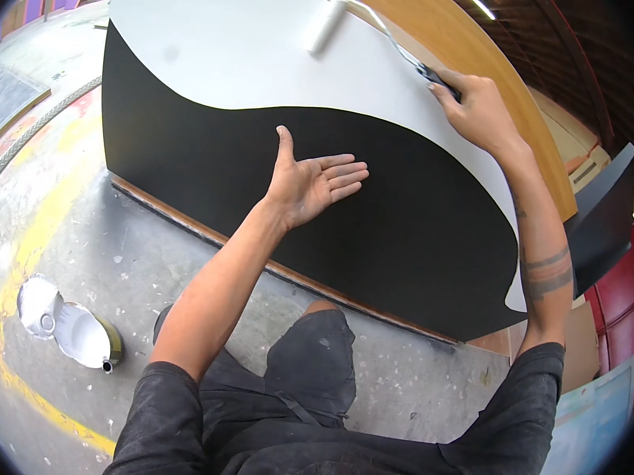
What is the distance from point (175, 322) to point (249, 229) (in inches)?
6.27

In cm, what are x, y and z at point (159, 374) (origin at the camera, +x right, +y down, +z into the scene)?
(-17.9, 16.0, 20.4)

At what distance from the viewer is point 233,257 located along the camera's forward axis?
0.997 feet

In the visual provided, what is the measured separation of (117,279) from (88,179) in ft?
1.49

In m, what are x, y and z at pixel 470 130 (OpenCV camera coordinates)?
(0.178, -0.122, 0.219)

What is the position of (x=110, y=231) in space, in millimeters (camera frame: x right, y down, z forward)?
(-718, -19, 621)

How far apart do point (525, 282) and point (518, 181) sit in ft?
0.45

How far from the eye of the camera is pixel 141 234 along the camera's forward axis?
69.3cm

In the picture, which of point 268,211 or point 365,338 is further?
point 365,338

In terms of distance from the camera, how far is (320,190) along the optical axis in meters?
0.38

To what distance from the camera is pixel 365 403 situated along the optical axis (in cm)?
82.2

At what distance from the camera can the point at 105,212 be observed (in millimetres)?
631

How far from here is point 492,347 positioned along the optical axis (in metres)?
1.56

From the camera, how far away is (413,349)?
1091 mm

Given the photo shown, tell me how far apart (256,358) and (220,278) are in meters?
0.57

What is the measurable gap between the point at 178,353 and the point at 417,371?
120.2 cm

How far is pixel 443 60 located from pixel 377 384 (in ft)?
3.63

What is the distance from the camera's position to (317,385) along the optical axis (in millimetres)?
496

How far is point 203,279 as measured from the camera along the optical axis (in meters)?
0.29
